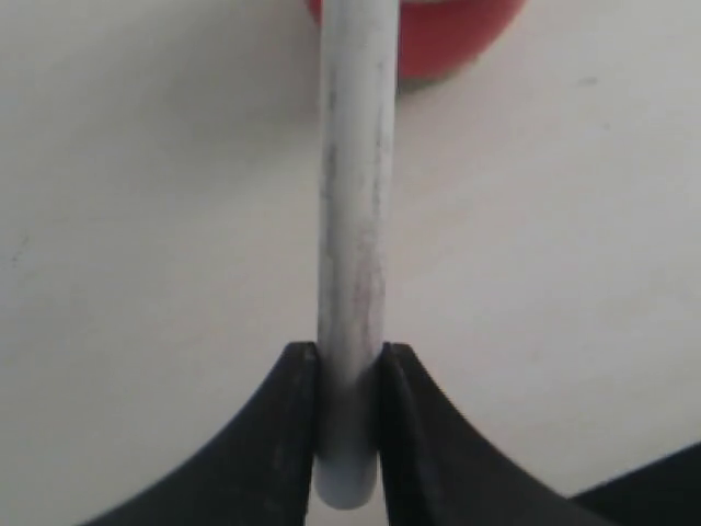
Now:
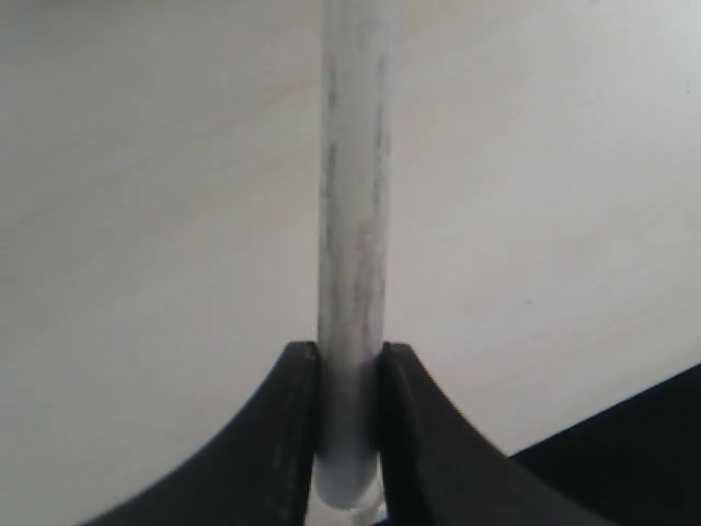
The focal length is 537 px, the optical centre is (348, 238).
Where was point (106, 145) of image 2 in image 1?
[273, 242]
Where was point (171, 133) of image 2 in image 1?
[311, 233]
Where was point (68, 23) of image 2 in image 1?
[256, 173]
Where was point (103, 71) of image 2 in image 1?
[274, 199]
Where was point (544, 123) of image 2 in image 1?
[584, 210]
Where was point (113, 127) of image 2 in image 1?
[277, 231]
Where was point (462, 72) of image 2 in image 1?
[512, 179]
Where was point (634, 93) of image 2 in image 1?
[660, 183]
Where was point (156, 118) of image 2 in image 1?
[303, 224]
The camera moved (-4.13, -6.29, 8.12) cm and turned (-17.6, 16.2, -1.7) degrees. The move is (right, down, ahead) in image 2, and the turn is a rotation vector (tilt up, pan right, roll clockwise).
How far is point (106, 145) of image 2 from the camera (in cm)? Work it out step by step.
Same point in image 1: (273, 242)
Lens distortion: small
With the camera's turn undone = (273, 242) rotated by (17.6, -16.2, 1.7) degrees = (100, 58)
Disparity in y = 58 - 145 = -87 px
Pixels from centre = 58 - 238 = -180 px
Depth = (focal length * move down - pixels from centre * move ahead) / disparity = (537 * (-6.29) - (-180) * 8.12) / (-87) = (-3377.73 - (-1461.6)) / (-87) = -1916.13 / (-87) = 22.0 cm
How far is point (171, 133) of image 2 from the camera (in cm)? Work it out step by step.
Same point in image 1: (311, 233)
Lens distortion: small
With the camera's turn undone = (311, 233) rotated by (17.6, -16.2, 1.7) degrees = (146, 51)
Disparity in y = 51 - 133 = -82 px
Pixels from centre = 51 - 238 = -187 px
Depth = (focal length * move down - pixels from centre * move ahead) / disparity = (537 * (-6.29) - (-187) * 8.12) / (-82) = (-3377.73 - (-1518.44)) / (-82) = -1859.29 / (-82) = 22.7 cm
